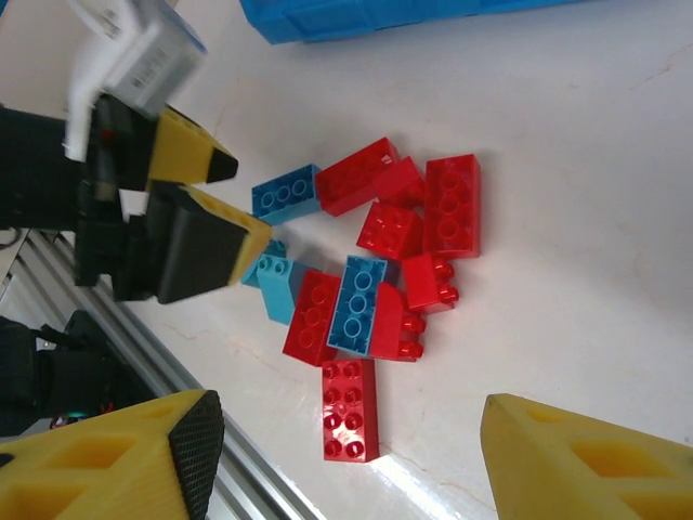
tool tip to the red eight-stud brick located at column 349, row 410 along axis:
134 millimeters
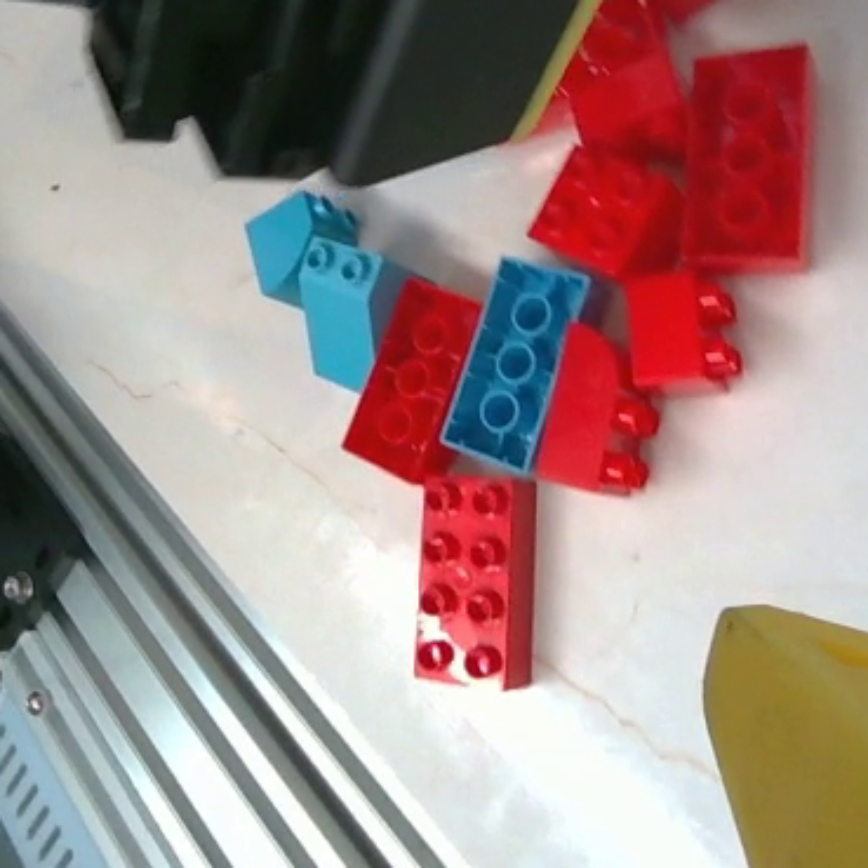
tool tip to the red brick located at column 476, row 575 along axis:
151 millimeters
